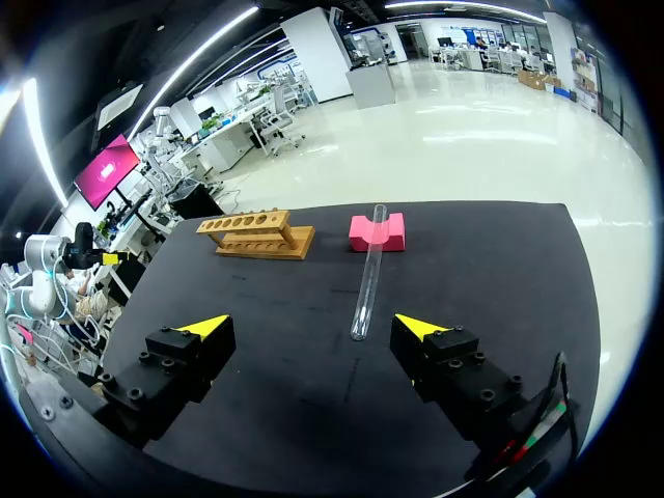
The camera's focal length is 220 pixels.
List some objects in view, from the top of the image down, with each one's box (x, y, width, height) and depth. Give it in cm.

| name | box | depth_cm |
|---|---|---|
| white office chair | [260, 86, 46, 71] | 287.5 |
| white desk | [169, 102, 100, 70] | 331.1 |
| clear glass test tube | [351, 204, 36, 137] | 25.9 |
| wooden test tube rack | [196, 210, 118, 50] | 43.4 |
| pink block | [349, 213, 56, 39] | 31.8 |

